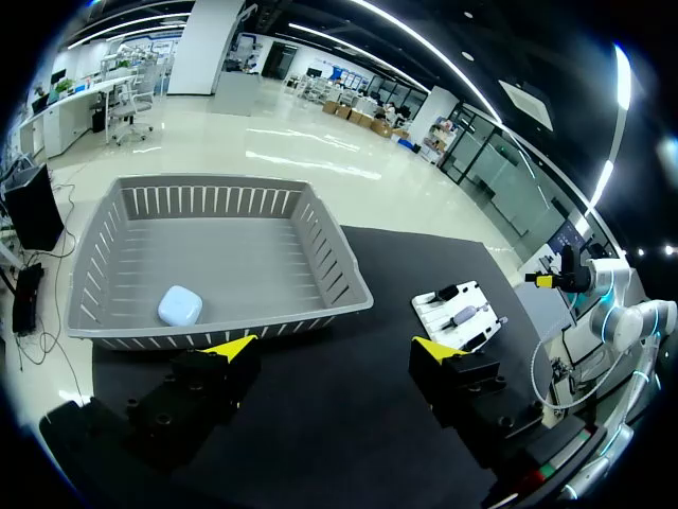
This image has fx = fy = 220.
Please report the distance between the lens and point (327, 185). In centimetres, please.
200.6 centimetres or so.
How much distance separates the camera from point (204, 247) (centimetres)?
Looks like 27.1 centimetres.
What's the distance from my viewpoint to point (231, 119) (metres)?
Its depth is about 2.567 metres.
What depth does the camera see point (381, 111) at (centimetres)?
It's about 475.2 centimetres away.
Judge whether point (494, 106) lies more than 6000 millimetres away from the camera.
no
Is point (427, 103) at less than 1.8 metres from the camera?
no
